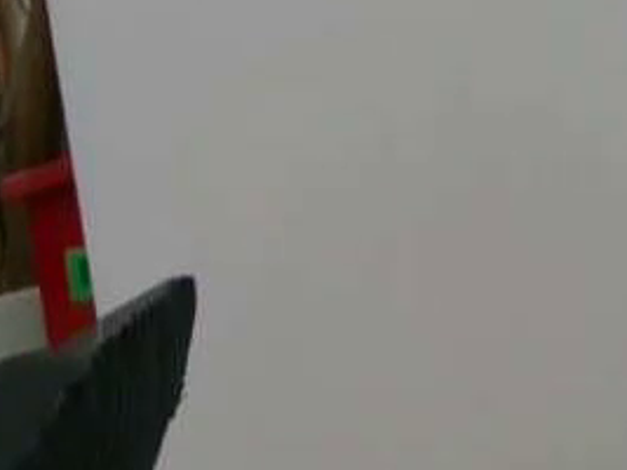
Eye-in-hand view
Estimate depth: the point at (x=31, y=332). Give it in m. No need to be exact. It's roughly 0.86 m from the lens.
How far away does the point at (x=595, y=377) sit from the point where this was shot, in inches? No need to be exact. That's 19 in.
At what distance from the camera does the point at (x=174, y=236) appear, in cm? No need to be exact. Maybe 57 cm.
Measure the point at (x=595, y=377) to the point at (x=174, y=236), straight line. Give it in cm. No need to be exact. It comes to 30 cm.
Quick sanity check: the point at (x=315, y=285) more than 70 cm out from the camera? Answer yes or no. no
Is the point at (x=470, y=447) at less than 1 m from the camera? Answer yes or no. yes
